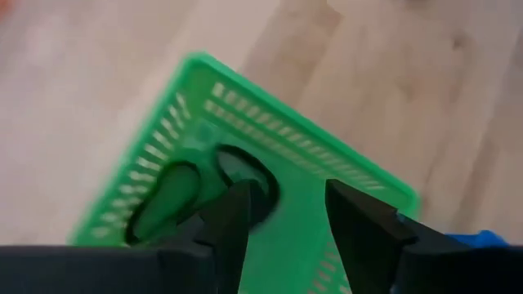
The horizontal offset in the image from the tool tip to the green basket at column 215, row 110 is 3.9 cm to the left.
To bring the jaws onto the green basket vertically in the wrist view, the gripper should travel 2.3 cm up.
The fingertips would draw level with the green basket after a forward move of 5.9 cm.
